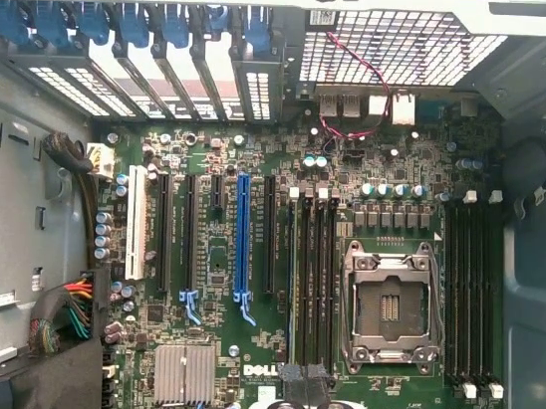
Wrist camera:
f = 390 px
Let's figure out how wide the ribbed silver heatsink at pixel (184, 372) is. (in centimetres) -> 4.4 cm
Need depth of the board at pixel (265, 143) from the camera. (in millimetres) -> 314 mm.
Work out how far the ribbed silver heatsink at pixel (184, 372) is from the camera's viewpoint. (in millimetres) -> I'd estimate 296 mm.
